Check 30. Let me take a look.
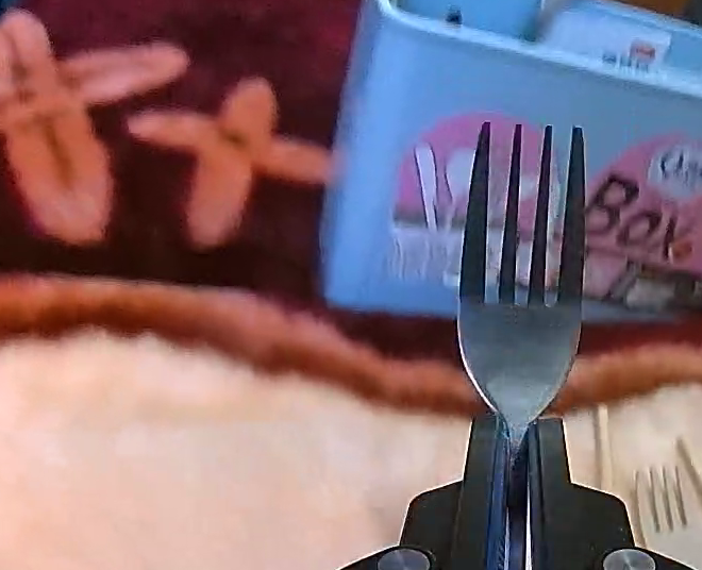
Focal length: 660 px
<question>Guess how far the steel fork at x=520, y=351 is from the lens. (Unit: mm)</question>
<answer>approximately 121 mm</answer>
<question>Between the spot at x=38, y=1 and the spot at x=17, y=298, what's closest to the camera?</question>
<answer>the spot at x=17, y=298</answer>
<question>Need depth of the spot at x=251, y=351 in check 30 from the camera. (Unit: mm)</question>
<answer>approximately 217 mm</answer>
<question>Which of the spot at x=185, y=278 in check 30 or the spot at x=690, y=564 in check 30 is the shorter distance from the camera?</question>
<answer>the spot at x=690, y=564 in check 30</answer>
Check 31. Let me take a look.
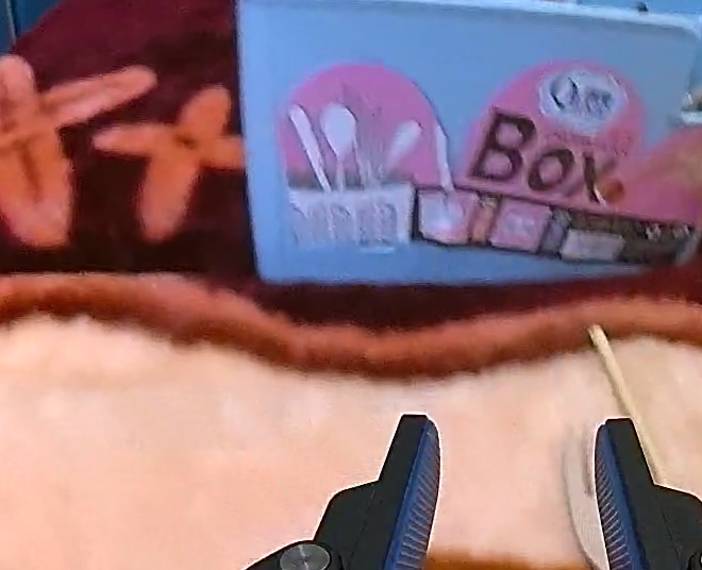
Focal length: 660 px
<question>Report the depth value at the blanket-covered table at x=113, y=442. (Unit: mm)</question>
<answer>approximately 193 mm</answer>
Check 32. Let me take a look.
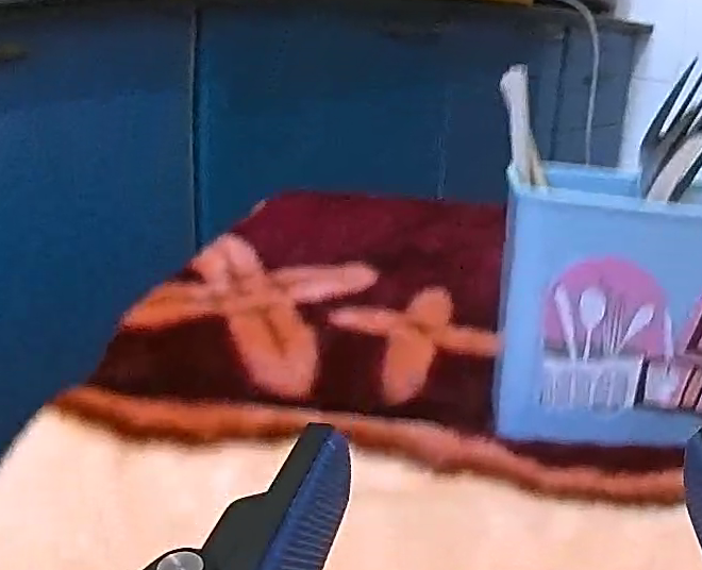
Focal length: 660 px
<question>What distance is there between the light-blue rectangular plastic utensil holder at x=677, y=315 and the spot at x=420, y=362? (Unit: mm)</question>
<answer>approximately 134 mm</answer>
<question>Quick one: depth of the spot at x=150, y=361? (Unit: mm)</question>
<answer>approximately 332 mm</answer>
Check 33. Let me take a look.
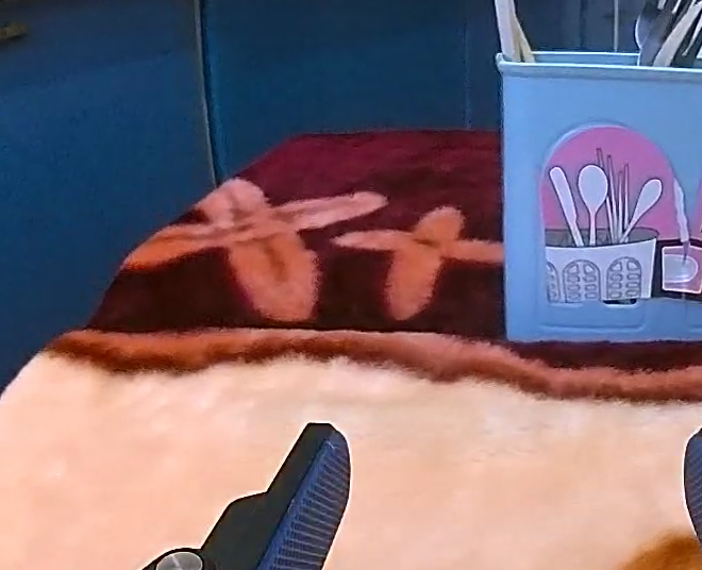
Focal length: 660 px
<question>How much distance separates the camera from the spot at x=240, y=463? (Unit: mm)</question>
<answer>approximately 207 mm</answer>
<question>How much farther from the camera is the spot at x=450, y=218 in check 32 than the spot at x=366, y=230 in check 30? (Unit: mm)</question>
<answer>316 mm</answer>
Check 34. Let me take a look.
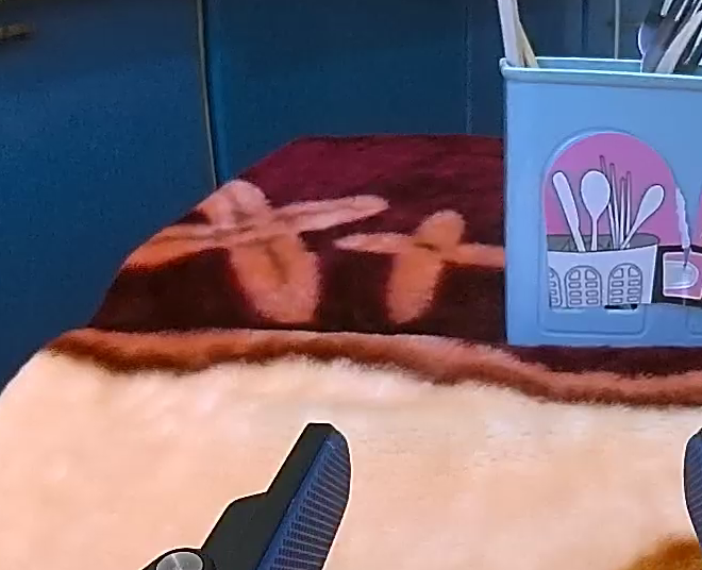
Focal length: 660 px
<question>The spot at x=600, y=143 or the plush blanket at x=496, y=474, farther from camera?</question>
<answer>the spot at x=600, y=143</answer>
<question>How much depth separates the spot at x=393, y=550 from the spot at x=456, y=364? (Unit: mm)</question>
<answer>approximately 75 mm</answer>
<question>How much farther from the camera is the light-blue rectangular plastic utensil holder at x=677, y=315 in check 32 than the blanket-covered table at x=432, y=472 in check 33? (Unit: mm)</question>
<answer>50 mm</answer>
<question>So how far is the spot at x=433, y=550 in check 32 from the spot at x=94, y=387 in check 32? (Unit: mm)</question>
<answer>approximately 185 mm</answer>
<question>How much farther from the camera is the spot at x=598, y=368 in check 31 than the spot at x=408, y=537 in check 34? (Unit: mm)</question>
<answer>40 mm</answer>
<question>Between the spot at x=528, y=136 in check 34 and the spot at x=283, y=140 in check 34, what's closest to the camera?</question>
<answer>the spot at x=528, y=136 in check 34</answer>
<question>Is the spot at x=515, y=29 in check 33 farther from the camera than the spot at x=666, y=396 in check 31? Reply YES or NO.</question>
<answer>YES</answer>
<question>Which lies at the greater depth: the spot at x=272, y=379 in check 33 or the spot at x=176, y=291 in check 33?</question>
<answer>the spot at x=176, y=291 in check 33</answer>
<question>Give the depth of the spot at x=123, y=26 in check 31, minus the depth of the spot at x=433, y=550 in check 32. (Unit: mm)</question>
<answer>188 mm</answer>
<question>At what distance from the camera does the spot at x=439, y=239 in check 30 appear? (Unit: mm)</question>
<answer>approximately 219 mm</answer>
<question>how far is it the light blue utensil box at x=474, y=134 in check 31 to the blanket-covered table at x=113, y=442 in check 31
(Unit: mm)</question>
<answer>approximately 150 mm</answer>
